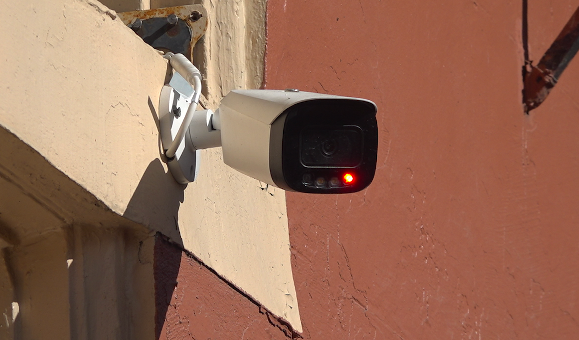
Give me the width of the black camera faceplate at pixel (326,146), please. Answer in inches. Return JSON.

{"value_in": 3.5}

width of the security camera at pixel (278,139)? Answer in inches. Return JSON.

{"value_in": 3.0}

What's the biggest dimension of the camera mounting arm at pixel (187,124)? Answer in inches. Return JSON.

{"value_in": 4.6}

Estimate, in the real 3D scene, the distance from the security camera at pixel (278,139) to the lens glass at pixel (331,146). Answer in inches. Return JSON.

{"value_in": 1.8}

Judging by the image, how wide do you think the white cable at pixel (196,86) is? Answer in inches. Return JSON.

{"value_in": 0.2}

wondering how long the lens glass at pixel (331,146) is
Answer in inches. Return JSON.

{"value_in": 1.9}

